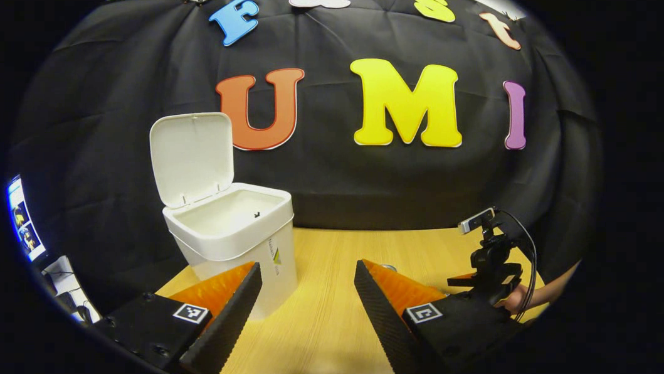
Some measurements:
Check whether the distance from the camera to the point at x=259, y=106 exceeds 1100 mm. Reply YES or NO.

NO

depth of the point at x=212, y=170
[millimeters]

Its depth is about 369 mm.

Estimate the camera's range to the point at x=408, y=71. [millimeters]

484 mm, roughly.

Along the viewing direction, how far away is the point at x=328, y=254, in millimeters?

Roughly 599 mm from the viewpoint.

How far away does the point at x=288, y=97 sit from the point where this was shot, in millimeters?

The camera is 547 mm from the point at x=288, y=97.

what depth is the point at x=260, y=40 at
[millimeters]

The point at x=260, y=40 sits about 480 mm away.

